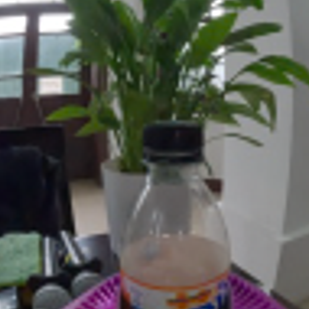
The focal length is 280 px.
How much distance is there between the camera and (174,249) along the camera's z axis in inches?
3.95

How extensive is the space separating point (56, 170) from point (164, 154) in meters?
0.82

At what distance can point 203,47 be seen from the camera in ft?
1.30

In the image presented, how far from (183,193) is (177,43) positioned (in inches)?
17.15

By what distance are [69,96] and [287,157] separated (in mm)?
3071

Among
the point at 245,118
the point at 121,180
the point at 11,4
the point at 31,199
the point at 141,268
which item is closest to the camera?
the point at 141,268

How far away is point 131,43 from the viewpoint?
467mm

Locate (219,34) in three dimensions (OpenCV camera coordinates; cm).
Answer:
(9.2, -17.6, 38.1)

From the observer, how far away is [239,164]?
4.100 ft

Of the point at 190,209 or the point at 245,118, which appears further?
the point at 245,118

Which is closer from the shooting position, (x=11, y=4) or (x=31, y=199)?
(x=31, y=199)

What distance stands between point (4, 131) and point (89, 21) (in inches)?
25.25

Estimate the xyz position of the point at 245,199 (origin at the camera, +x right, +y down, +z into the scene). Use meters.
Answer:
(0.409, 0.205, 1.227)

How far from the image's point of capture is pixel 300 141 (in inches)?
39.14

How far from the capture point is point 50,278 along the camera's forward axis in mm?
314

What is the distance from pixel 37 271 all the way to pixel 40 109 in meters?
3.39

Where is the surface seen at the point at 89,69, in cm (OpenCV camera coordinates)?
(-83.2, -106.8, 343.0)

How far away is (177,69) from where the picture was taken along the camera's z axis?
470 millimetres

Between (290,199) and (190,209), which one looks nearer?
(190,209)

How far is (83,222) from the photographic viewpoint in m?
2.34

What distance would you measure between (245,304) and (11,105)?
3768mm

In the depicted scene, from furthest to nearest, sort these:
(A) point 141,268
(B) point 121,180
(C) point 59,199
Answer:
(C) point 59,199 → (B) point 121,180 → (A) point 141,268

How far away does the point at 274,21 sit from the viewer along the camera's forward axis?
95.8cm
